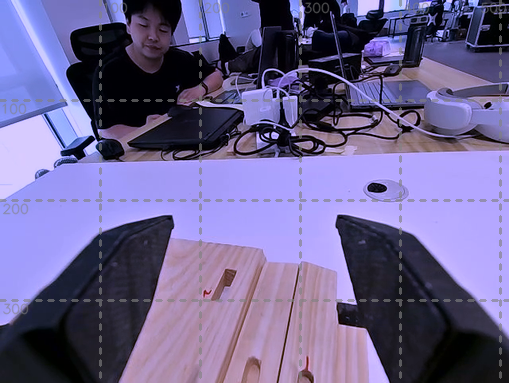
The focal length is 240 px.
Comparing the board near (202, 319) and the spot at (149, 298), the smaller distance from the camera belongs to the spot at (149, 298).
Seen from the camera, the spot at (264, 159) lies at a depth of 0.50 meters.
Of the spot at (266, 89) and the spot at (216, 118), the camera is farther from the spot at (216, 118).
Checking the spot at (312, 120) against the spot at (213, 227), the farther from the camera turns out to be the spot at (312, 120).
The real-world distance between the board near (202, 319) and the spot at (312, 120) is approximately 0.61 meters.
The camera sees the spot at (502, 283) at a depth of 0.22 meters.
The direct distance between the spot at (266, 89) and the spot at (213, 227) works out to 0.41 meters.
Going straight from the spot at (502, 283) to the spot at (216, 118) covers 0.73 meters.
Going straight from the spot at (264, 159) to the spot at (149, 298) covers 0.44 meters.
